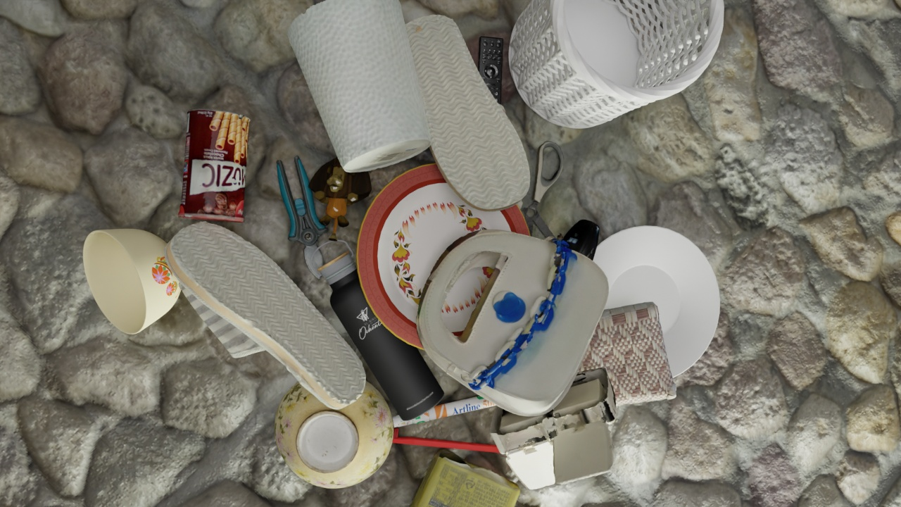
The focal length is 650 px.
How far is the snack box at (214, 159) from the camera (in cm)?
73.8
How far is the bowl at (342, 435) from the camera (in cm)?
76.3
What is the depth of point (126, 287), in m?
0.685
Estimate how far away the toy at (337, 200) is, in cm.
76.4
